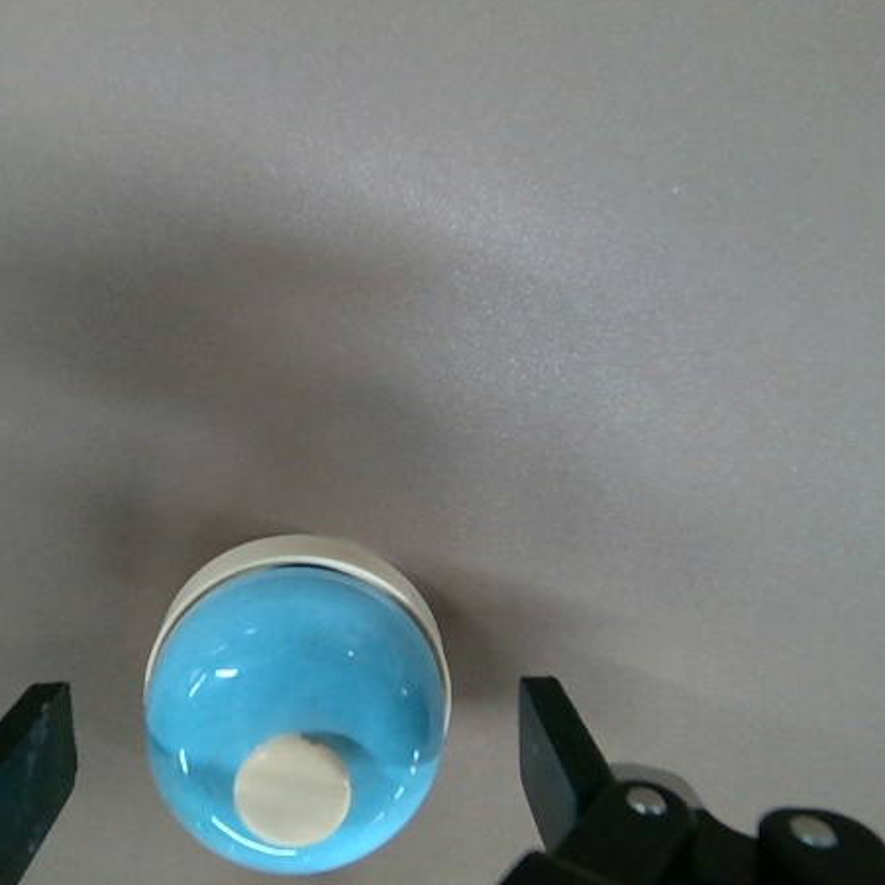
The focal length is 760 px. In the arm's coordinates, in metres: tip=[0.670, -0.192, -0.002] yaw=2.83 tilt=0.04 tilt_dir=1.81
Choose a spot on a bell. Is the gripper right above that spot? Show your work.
Bell: at (293, 727)
Spot straight below the gripper: (295, 693)
Gap right in the image ≈ 0.001 m
Gap up in the image ≈ 0.013 m, ignoring height (the point only appears below the landing spot because of the viewpoint)
Image right, in the arm's axes = (cos(yaw), sin(yaw)) = (cos(2.83), sin(2.83)) = (-0.952, 0.307)
Image up, in the arm's axes = (-sin(yaw), cos(yaw)) = (-0.307, -0.952)
Move = gap right × image right + gap up × image up = 0.001 × (-0.952, 0.307) + 0.013 × (-0.307, -0.952) = (-0.005, -0.012) m
New position = tip + move = (0.670, -0.192) + (-0.005, -0.012) = (0.665, -0.204) m
Length of the move = √((-0.005)² + (-0.012)²) = 0.013 m
Lined up (within 0.02 m)? 0.013 < 0.02, so yes
